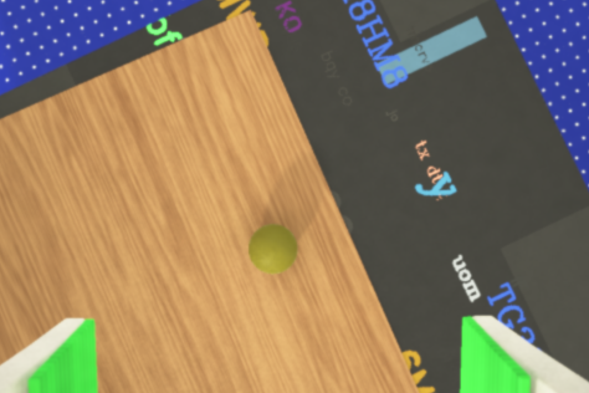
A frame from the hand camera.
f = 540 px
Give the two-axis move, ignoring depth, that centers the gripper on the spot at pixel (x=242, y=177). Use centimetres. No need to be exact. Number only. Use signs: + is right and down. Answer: -3, -1
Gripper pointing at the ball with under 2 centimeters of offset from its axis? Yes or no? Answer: No.
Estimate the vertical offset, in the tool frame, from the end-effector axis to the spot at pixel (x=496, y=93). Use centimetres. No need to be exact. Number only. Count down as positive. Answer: -8
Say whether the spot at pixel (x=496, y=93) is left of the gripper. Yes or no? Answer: No.
